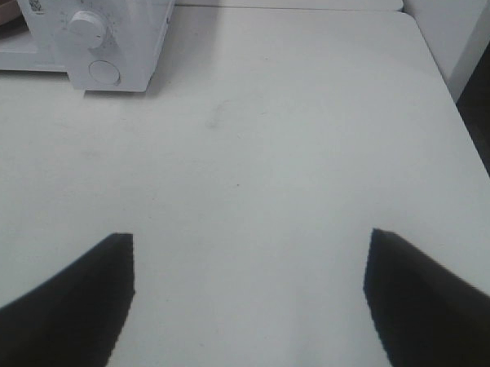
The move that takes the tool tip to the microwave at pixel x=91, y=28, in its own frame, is 16.0 cm to the left, 4.3 cm up and 35.4 cm forward.
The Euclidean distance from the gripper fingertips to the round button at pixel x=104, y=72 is 43.3 cm.
